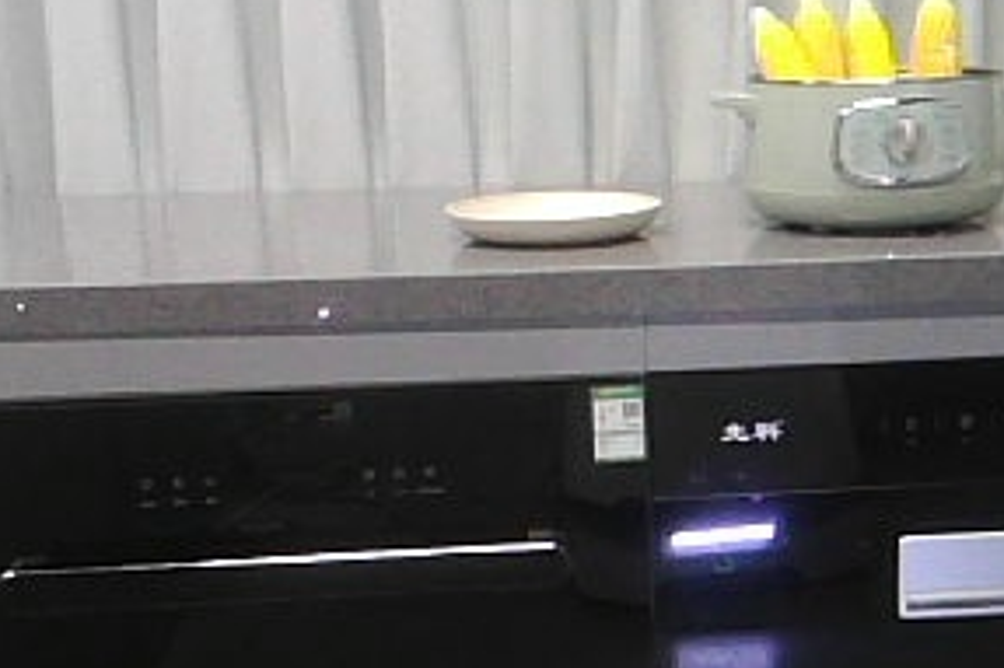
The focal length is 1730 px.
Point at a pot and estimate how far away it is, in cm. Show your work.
Location: (900, 152)
Edge pixels: (875, 83), (882, 229)
Size in the image = √((882 − 875)² + (229 − 83)²) = 146 px
Actual size ≈ 12.3 cm
Depth = focal length × actual size / size in the image = 1730 × 12.3 / 146 = 145.7 cm
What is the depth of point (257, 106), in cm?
194.1
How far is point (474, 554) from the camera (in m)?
1.399
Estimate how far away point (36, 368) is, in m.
1.335
